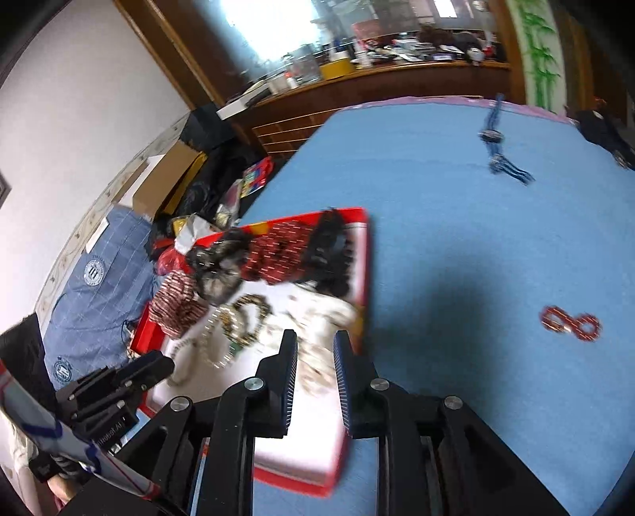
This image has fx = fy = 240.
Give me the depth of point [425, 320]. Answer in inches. Approx. 7.3 in
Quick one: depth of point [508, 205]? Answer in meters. Approx. 0.204 m
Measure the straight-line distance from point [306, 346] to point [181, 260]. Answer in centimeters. Approx. 86.8 cm
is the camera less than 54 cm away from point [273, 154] No
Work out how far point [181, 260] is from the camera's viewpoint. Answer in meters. Approx. 0.861 m
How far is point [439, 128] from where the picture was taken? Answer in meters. Approx. 0.339 m
